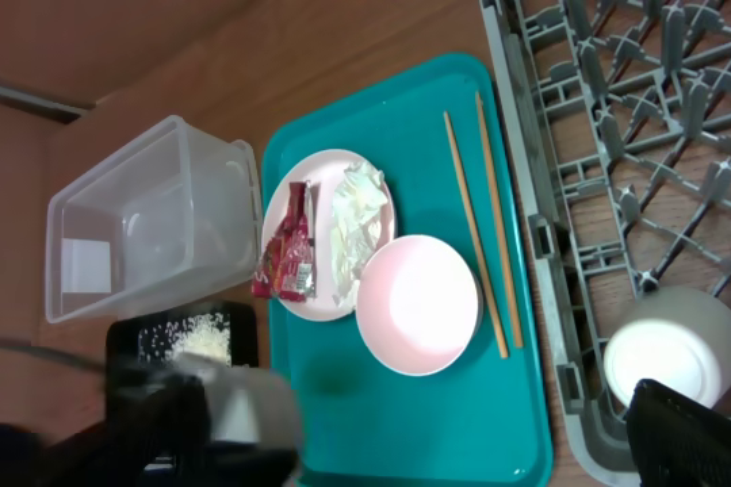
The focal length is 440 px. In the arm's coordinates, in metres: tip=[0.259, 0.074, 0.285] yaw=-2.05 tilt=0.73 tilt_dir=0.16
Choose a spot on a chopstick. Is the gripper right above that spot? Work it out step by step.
Chopstick: pixel (452, 141)
Going straight down, the gripper lands at: (570, 337)
Offset right in the image ≈ -0.118 m
Offset up in the image ≈ 0.175 m
Image right, in the arm's axes = (cos(yaw), sin(yaw)) = (cos(-2.05), sin(-2.05)) = (-0.461, -0.887)
Image up, in the arm's axes = (-sin(yaw), cos(yaw)) = (0.887, -0.461)
Move = offset right × image right + offset up × image up = -0.118 × (-0.461, -0.887) + 0.175 × (0.887, -0.461) = (0.210, 0.024) m
New position = tip + move = (0.259, 0.074) + (0.210, 0.024) = (0.469, 0.098) m
Length of the move = √(0.210² + 0.024²) = 0.211 m
Lined up (within 0.02 m)? 0.211 ≥ 0.02, so no
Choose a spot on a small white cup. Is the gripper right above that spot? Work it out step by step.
Small white cup: pixel (678, 345)
Going straight down, the gripper lands at: (570, 337)
Offset right in the image ≈ 0.056 m
Offset up in the image ≈ 0.000 m
Image right, in the arm's axes = (cos(yaw), sin(yaw)) = (cos(-2.05), sin(-2.05)) = (-0.461, -0.887)
Image up, in the arm's axes = (-sin(yaw), cos(yaw)) = (0.887, -0.461)
Move = offset right × image right + offset up × image up = 0.056 × (-0.461, -0.887) + 0.000 × (0.887, -0.461) = (-0.026, -0.050) m
New position = tip + move = (0.259, 0.074) + (-0.026, -0.050) = (0.233, 0.024) m
Length of the move = √((-0.026)² + (-0.050)²) = 0.056 m
Lined up (within 0.02 m)? 0.056 ≥ 0.02, so no
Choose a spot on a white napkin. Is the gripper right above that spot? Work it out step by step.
White napkin: pixel (359, 195)
Going straight down, the gripper lands at: (570, 337)
Offset right in the image ≈ -0.206 m
Offset up in the image ≈ 0.125 m
Image right, in the arm's axes = (cos(yaw), sin(yaw)) = (cos(-2.05), sin(-2.05)) = (-0.461, -0.887)
Image up, in the arm's axes = (-sin(yaw), cos(yaw)) = (0.887, -0.461)
Move = offset right × image right + offset up × image up = -0.206 × (-0.461, -0.887) + 0.125 × (0.887, -0.461) = (0.206, 0.125) m
New position = tip + move = (0.259, 0.074) + (0.206, 0.125) = (0.465, 0.199) m
Length of the move = √(0.206² + 0.125²) = 0.241 m
Lined up (within 0.02 m)? 0.241 ≥ 0.02, so no
